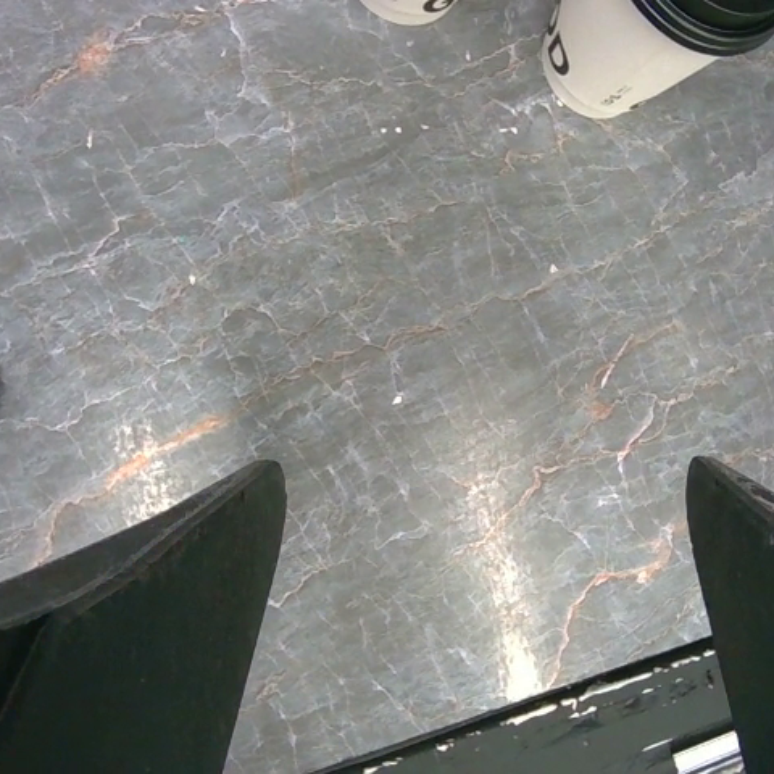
Is the cup currently positioned right of the claw? Reply YES or NO. -> YES
Is the gripper's fingertip position past the cup after moving 30 cm forward? Reply YES or NO. -> YES
